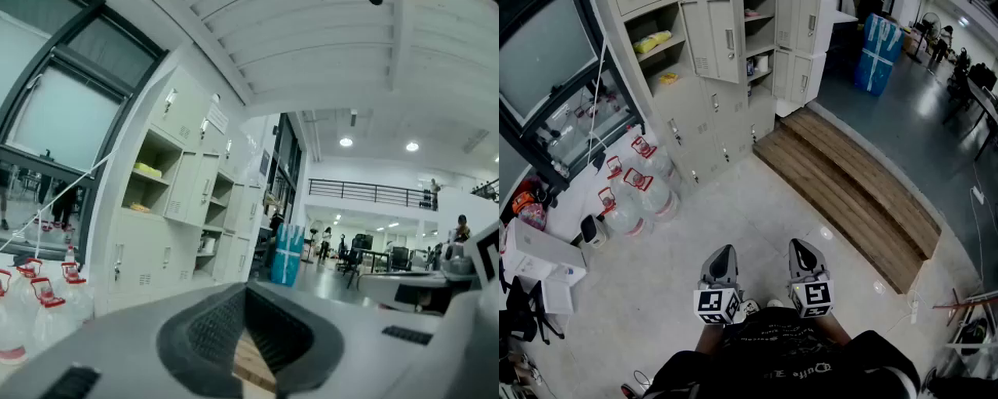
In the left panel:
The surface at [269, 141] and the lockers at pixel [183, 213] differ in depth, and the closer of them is the lockers at pixel [183, 213].
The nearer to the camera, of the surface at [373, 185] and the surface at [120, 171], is the surface at [120, 171].
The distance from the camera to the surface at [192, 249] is 101cm.
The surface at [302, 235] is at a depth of 217cm.
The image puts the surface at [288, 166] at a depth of 517cm.
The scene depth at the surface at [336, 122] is 485cm.
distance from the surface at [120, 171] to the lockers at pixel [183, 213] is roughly 40cm
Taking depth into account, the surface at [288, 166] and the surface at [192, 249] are 474cm apart.
